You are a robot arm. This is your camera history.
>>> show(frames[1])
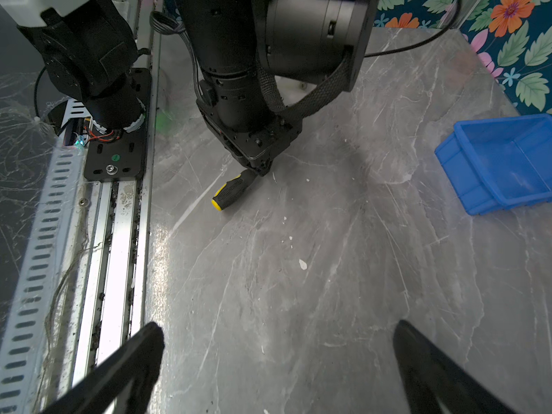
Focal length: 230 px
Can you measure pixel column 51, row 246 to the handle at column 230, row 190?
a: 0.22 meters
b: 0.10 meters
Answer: a: 0.22 meters
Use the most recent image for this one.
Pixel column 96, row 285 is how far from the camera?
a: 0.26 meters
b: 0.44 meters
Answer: a: 0.26 meters
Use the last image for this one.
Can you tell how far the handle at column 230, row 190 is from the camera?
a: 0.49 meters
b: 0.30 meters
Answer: b: 0.30 meters
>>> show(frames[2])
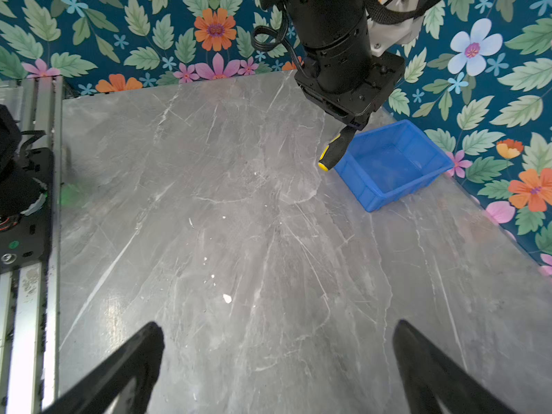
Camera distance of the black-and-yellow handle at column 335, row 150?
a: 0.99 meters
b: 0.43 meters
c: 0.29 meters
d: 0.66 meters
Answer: c: 0.29 meters
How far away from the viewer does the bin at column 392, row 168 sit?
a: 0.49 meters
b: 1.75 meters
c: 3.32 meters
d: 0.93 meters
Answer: a: 0.49 meters
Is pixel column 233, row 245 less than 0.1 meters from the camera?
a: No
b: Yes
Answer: a: No
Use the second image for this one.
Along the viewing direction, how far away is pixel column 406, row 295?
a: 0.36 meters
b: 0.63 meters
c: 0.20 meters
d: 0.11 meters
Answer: a: 0.36 meters
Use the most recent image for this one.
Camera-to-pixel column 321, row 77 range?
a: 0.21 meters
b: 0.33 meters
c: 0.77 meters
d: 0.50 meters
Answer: a: 0.21 meters
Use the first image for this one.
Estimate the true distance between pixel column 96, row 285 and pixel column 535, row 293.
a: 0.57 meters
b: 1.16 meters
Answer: a: 0.57 meters
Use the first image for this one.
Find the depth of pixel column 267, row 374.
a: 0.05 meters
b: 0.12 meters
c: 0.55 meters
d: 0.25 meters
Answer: d: 0.25 meters
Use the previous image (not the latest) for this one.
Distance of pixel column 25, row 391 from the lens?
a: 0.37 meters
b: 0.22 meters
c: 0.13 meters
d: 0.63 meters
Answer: b: 0.22 meters
